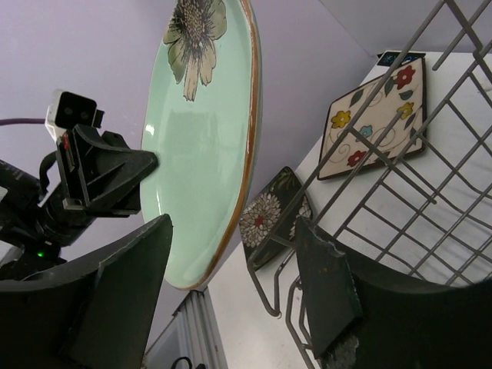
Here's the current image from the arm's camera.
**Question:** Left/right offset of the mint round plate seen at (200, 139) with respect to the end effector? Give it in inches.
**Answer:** left: 1.0in

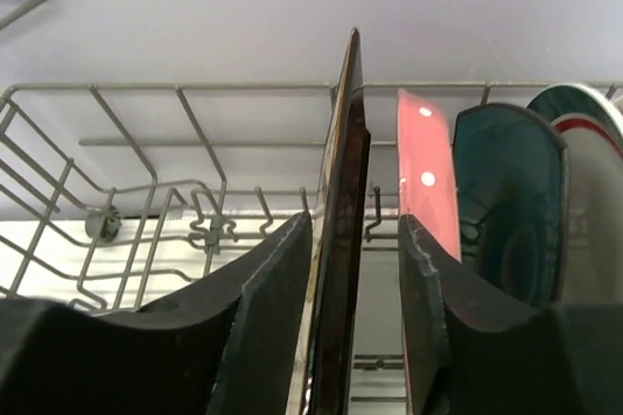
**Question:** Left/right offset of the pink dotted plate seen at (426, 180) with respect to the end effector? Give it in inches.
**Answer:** right: 1.1in

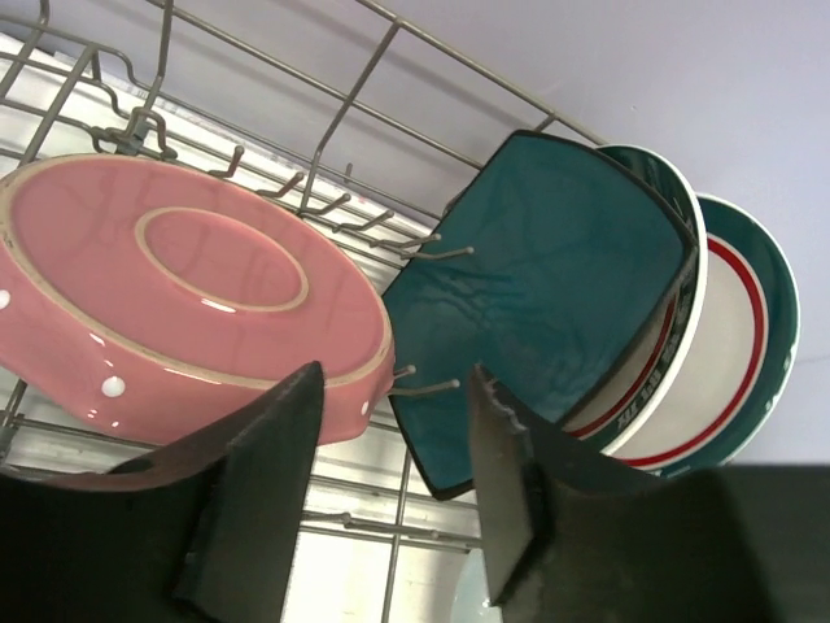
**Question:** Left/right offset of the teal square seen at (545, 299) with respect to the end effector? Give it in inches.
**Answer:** right: 2.9in

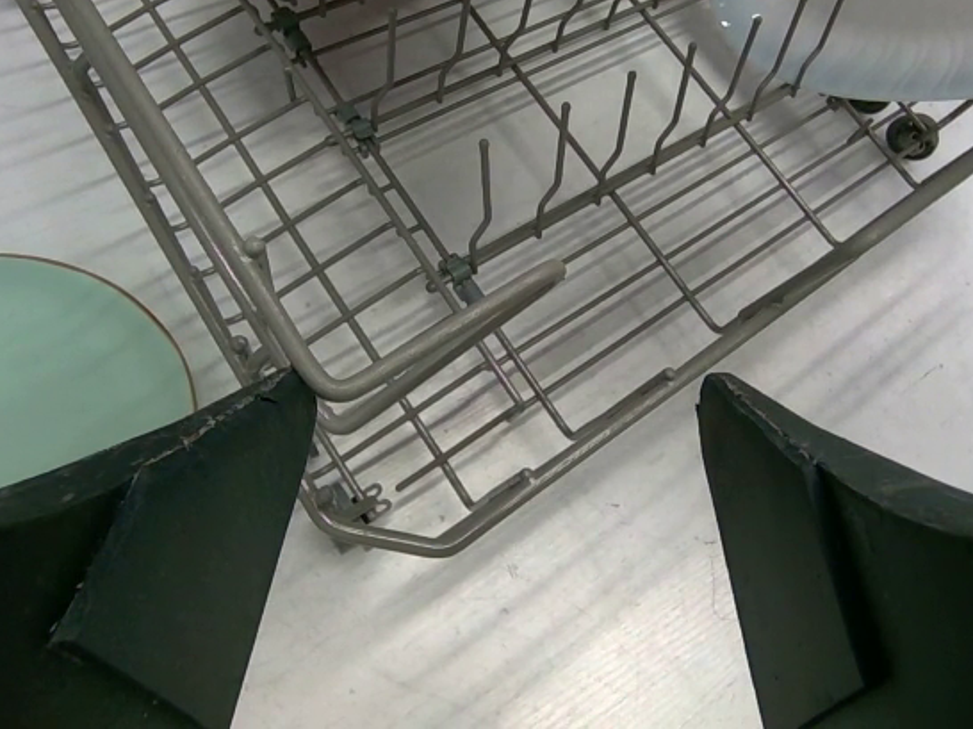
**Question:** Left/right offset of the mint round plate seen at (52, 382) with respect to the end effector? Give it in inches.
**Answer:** left: 9.2in

